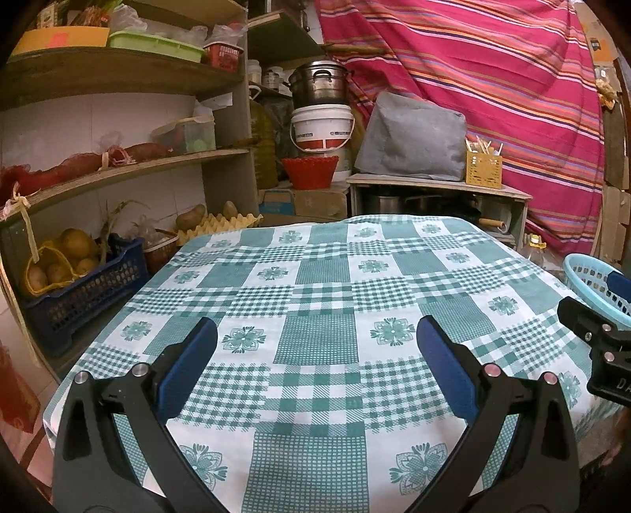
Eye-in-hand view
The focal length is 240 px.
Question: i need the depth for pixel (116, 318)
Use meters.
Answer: approx. 0.26 meters

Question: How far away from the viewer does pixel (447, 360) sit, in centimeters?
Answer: approx. 8 centimeters

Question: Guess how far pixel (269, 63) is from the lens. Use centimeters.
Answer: approx. 109 centimeters

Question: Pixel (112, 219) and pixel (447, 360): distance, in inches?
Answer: approx. 32 inches

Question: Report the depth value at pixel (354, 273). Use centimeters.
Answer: approx. 37 centimeters

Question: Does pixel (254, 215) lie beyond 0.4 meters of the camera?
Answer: yes

